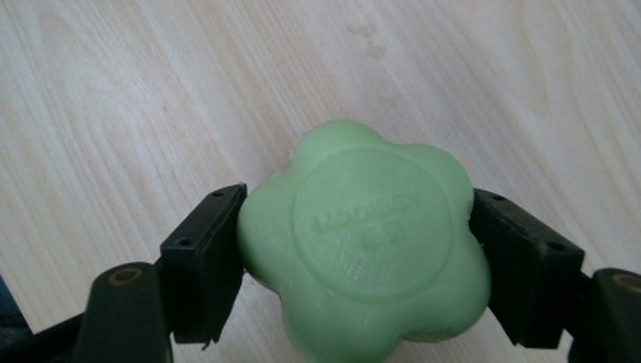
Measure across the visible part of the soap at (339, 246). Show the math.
True span ~ 5.7 cm
Endpoints: (253, 276), (472, 201)
Apparent span = sqrt((472 - 253)**2 + (276 - 201)**2) = 231 px
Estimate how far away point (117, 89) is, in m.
0.14
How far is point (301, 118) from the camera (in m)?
0.14
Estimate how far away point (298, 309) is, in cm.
6.6
